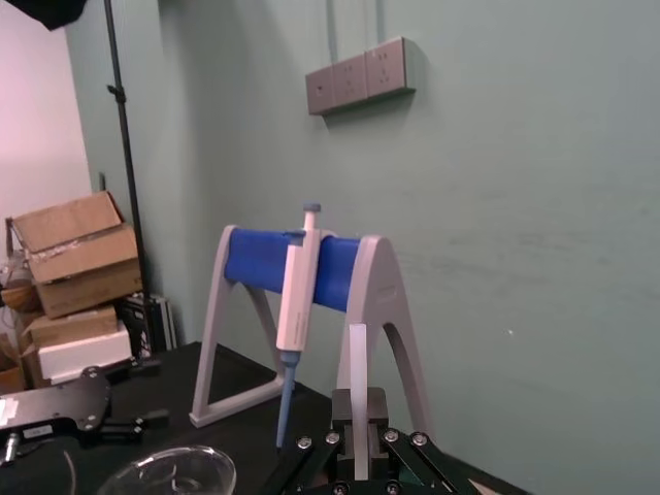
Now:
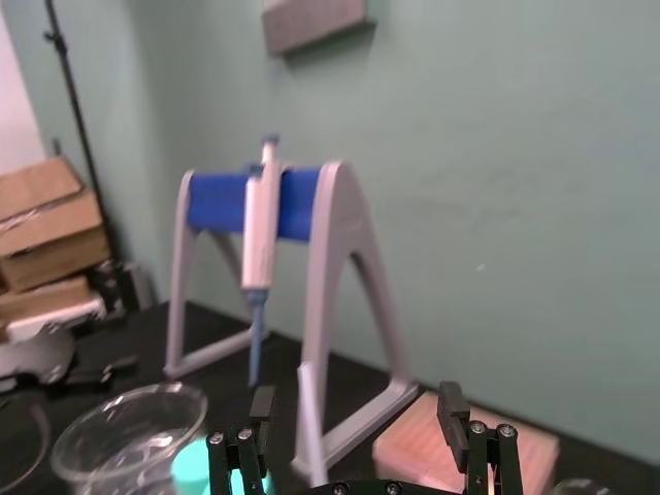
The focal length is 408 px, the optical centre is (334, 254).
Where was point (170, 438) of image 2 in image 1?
out of view
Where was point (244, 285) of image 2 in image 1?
[279, 346]
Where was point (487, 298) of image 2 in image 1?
[515, 364]
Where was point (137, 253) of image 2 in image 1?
[167, 286]
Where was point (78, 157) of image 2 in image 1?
[124, 195]
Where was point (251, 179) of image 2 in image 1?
[291, 245]
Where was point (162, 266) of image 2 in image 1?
[190, 302]
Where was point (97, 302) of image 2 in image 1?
[124, 333]
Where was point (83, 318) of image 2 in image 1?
[121, 364]
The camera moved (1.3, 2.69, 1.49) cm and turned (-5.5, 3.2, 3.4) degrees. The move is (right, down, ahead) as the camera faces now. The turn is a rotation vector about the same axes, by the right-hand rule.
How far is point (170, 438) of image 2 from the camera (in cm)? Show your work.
Match in image 1: out of view, so can't triangulate
Depth by eye ~ 30.3 cm
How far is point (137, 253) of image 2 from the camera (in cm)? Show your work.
Match in image 1: (167, 286)
Lens distortion: small
With the camera's turn undone = (167, 286) rotated by (5.5, -3.2, -3.4) degrees = (142, 258)
Shift in x = 142 - 137 = 5 px, too small to triangulate
Depth by eye ~ 167.7 cm
